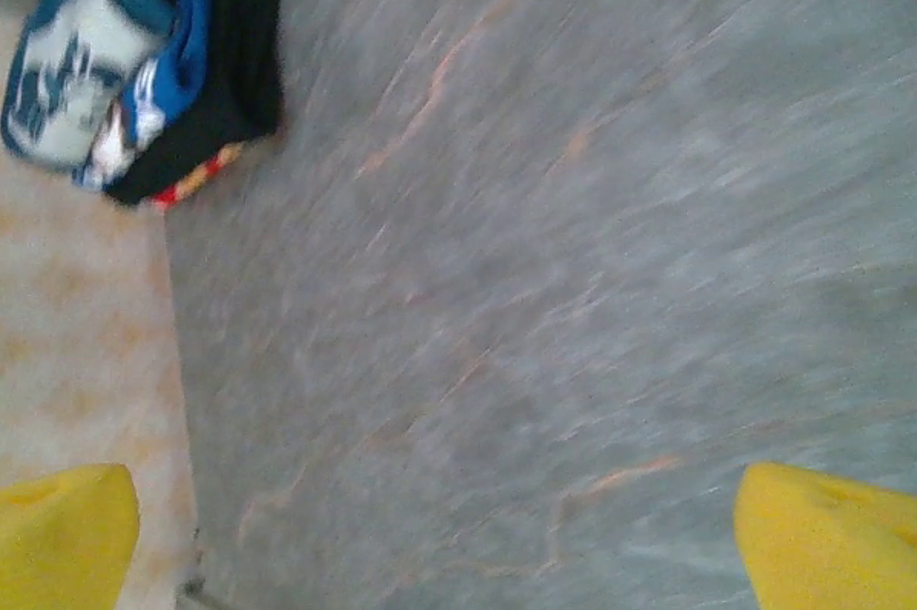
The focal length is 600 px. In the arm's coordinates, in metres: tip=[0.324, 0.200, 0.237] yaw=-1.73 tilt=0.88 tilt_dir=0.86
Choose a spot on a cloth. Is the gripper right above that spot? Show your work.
Cloth: pixel (236, 109)
Where the gripper would land: (812, 336)
Offset right in the image ~ -0.377 m
Offset up in the image ~ 0.142 m
Image right, in the arm's axes = (cos(yaw), sin(yaw)) = (cos(-1.73), sin(-1.73)) = (-0.159, -0.987)
Image up, in the arm's axes = (-sin(yaw), cos(yaw)) = (0.987, -0.159)
Move = offset right * image right + offset up * image up = -0.377 * (-0.159, -0.987) + 0.142 * (0.987, -0.159) = (0.200, 0.350) m
Target = tip + move = (0.324, 0.200) + (0.200, 0.350) = (0.524, 0.550) m
Distance to move = sqrt(0.200**2 + 0.350**2) = 0.403 m
Lined up (within 0.02 m)? 0.403 >= 0.02, so no
